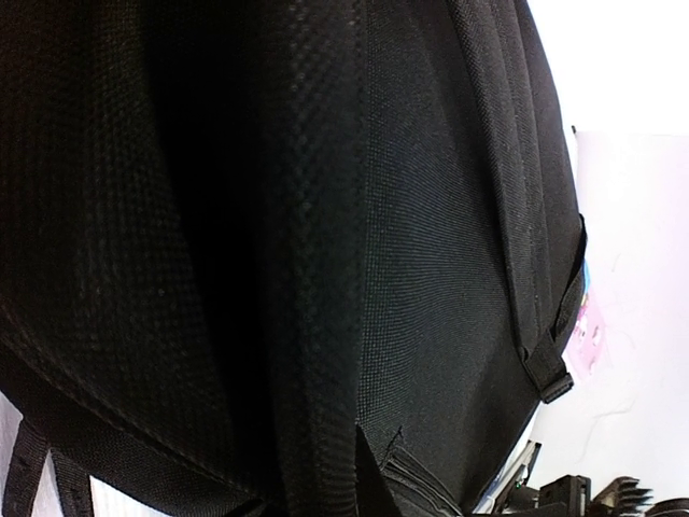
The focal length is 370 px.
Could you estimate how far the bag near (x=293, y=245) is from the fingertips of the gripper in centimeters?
6.5cm

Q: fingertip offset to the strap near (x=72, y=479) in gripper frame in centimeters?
8.3cm to the left, 1.1cm down, 2.2cm back

